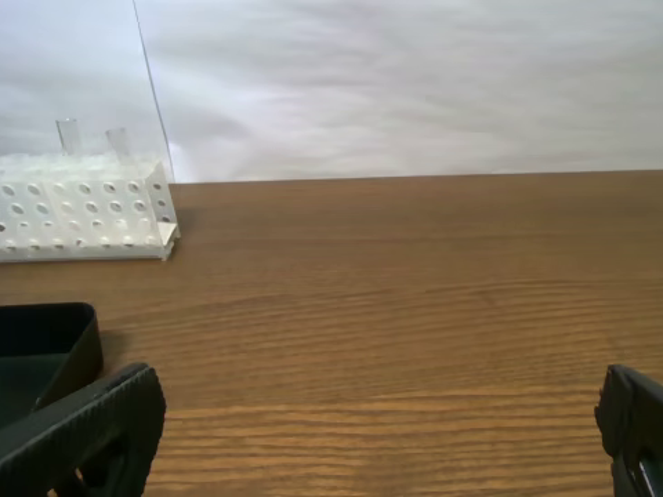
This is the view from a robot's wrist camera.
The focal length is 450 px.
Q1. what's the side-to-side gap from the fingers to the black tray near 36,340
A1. left by 26.4 cm

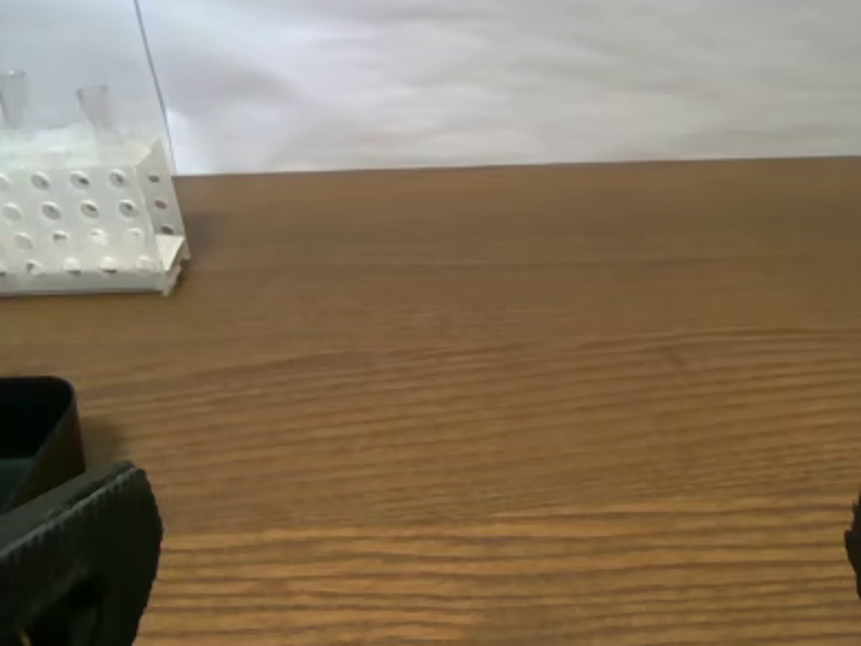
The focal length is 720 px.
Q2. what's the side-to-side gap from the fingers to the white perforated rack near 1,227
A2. left by 31.9 cm

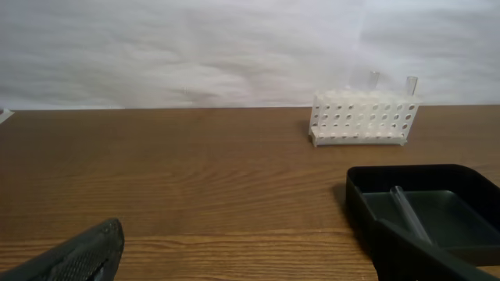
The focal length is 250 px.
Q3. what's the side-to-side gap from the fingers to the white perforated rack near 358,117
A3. right by 19.4 cm

